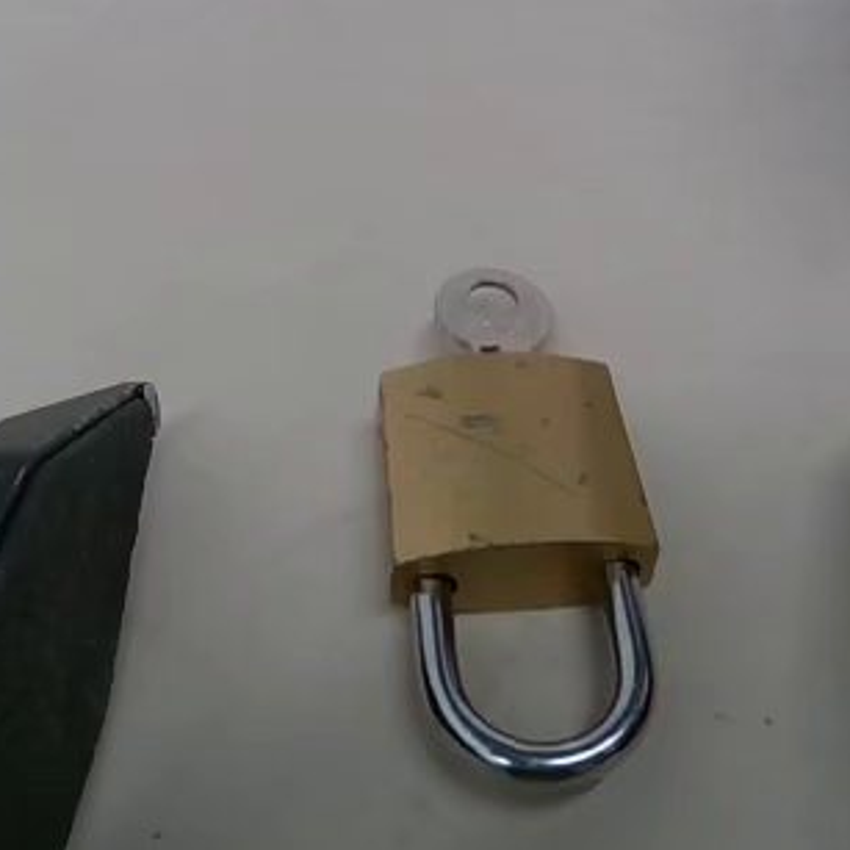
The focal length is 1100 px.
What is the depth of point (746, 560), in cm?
10.1
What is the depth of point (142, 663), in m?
0.093
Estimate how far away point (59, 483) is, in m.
0.075
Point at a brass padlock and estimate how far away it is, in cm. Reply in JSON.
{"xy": [510, 460], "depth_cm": 9.6}
